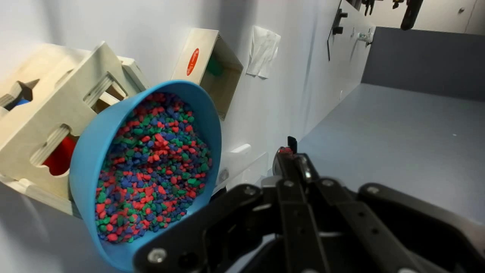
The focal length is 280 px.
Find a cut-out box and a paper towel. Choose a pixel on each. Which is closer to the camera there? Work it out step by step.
Cut-out box: at (49, 121), depth ≈ 21.5 cm
Paper towel: at (263, 53), depth ≈ 81.7 cm
Depths: 21.5 < 81.7
Answer: cut-out box
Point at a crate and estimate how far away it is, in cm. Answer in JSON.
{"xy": [204, 42], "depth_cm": 49.9}
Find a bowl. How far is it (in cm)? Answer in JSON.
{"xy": [88, 151], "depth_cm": 19.6}
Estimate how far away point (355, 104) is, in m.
2.459
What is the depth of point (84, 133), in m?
0.224
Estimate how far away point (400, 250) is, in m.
0.077
